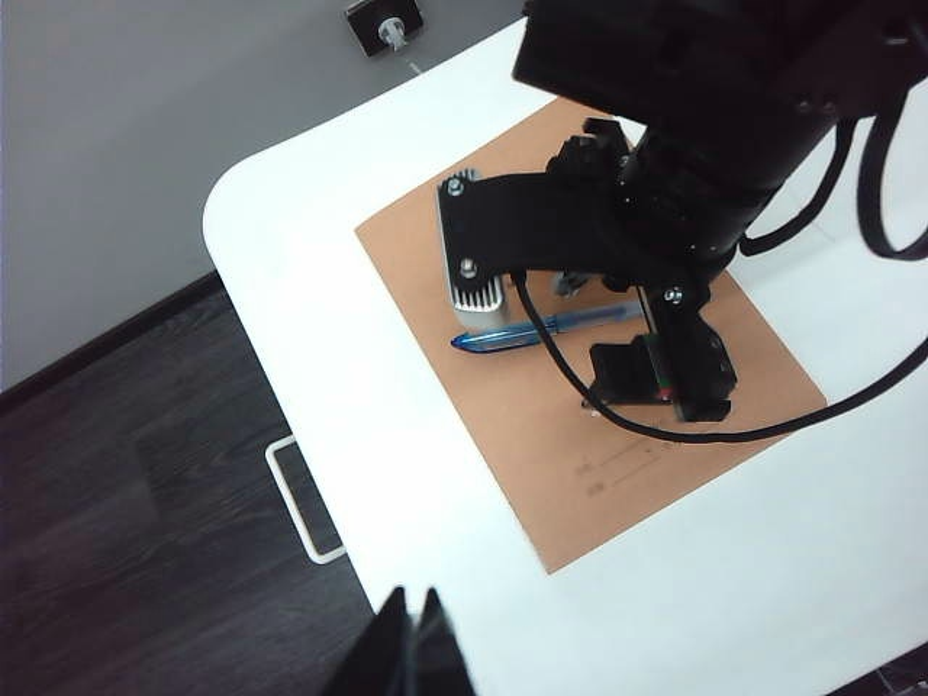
<question>In which lateral direction, left or right, does the notebook @ (537, 464) sit relative to the gripper?</question>
<answer>right</answer>
<question>In which lateral direction, left or right, does the pen @ (500, 338) sit relative to the gripper?</question>
<answer>right</answer>
<question>Along the approach direction, how far is the notebook @ (537, 464) past the fingertips? Measure in inches.</question>
<answer>9.6</answer>
<question>After a 5.1 inches push forward along its pointing axis, is the end effector still shy of the pen @ (500, 338)? (yes/no)</question>
<answer>yes</answer>
